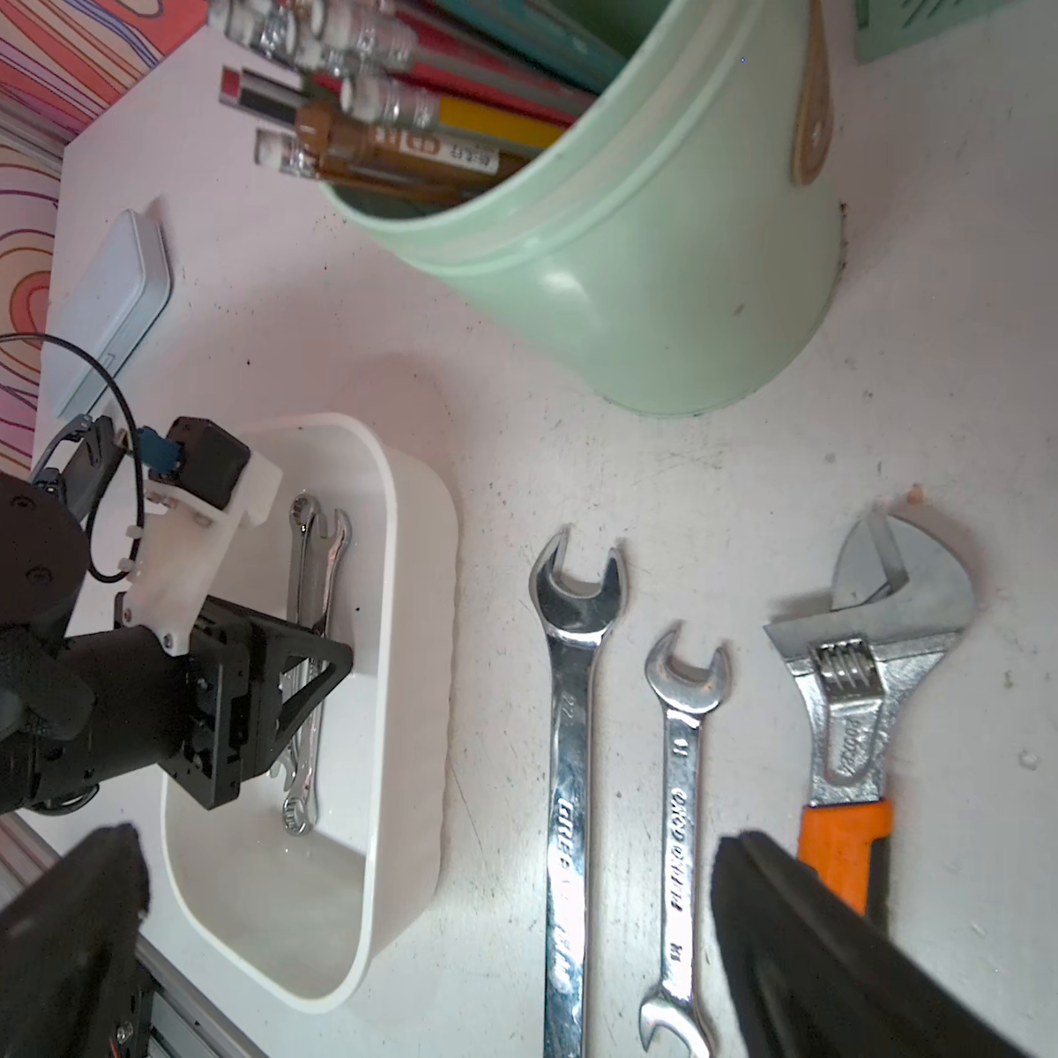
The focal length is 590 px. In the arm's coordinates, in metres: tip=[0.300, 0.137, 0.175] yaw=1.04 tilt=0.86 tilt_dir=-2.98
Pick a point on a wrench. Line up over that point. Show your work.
Wrench: pixel (689, 689)
Where the gripper would land: (701, 732)
Error right in the image ≈ -0.004 m
Error up in the image ≈ 0.014 m
Image right, in the arm's axes = (cos(yaw), sin(yaw)) = (cos(1.04), sin(1.04)) = (0.506, 0.862)
Image up, in the arm's axes = (-sin(yaw), cos(yaw)) = (-0.862, 0.506)
Move = error right × image right + error up × image up = -0.004 × (0.506, 0.862) + 0.014 × (-0.862, 0.506) = (-0.014, 0.004) m
Target = tip + move = (0.300, 0.137) + (-0.014, 0.004) = (0.286, 0.141) m
Distance to move = √((-0.014)² + 0.004²) = 0.015 m
Lined up to begin with (within 0.02 m)? 0.015 < 0.02, so yes
